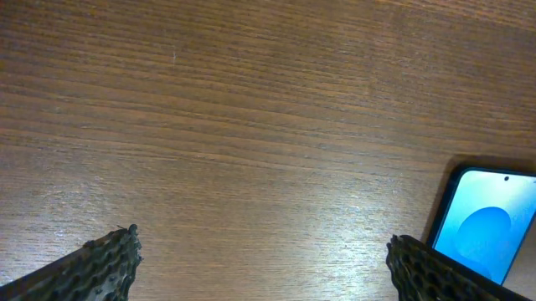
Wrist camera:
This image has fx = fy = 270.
The phone at (484,216) lies to the gripper's right.
Measured along the approach axis, the fingertips are short of the phone at (484,216) by 90mm.
